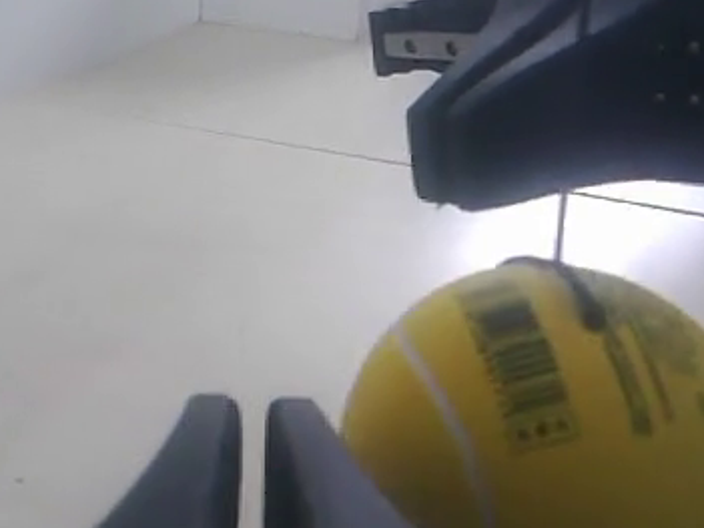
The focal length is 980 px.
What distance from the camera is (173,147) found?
86.9 cm

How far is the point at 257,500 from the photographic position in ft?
0.381

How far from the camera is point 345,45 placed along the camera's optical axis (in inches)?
48.44

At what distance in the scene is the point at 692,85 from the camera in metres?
0.222

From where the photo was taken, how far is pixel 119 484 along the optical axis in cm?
45.5

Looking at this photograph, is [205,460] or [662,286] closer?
[205,460]

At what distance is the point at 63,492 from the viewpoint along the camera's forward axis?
446 millimetres

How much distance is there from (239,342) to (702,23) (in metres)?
0.397

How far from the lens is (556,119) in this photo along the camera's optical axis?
219 millimetres

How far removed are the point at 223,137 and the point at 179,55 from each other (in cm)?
29.8

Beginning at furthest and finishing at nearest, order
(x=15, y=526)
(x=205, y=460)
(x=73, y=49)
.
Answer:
(x=73, y=49)
(x=15, y=526)
(x=205, y=460)

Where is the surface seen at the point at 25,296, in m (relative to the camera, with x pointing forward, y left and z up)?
(0.606, 0.205, -0.020)

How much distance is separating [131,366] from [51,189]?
0.273 metres

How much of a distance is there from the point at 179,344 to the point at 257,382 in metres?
0.060

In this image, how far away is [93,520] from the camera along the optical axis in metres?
0.432

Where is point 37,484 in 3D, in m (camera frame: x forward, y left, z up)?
(0.450, 0.146, -0.102)

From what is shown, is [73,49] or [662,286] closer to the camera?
[662,286]

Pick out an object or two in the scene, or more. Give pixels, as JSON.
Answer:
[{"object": "yellow tennis ball", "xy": [562, 464]}]
